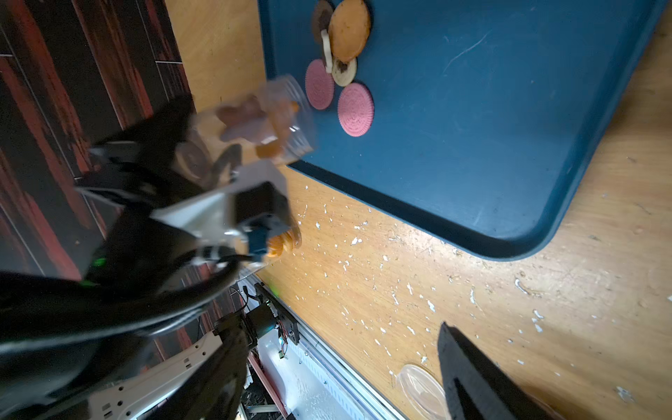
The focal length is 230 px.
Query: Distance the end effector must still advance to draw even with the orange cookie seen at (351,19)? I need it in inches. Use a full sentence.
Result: Depth-wise, along the approach, the orange cookie seen at (351,19) lies in front of the fingers by 6.6in.
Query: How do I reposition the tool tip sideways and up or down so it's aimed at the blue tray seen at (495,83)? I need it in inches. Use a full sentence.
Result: For a straight-on approach to the blue tray, shift the end effector 3.5in to the right and 3.4in up.
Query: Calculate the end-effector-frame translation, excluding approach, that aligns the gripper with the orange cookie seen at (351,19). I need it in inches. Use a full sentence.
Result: Along its own axes, the gripper should go toward the orange cookie seen at (351,19) by 0.3in to the right and 5.1in up.
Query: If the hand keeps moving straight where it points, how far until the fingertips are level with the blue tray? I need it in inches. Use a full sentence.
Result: The approach-axis offset between the TCP and the blue tray is 3.6in.
